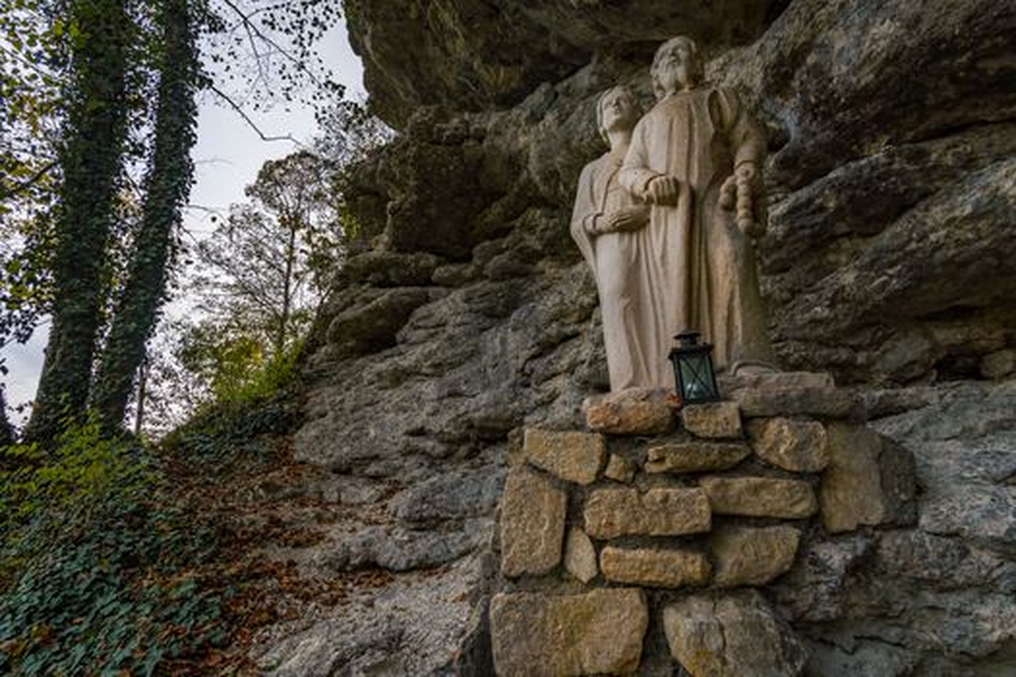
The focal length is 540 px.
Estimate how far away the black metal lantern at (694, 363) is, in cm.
204.7
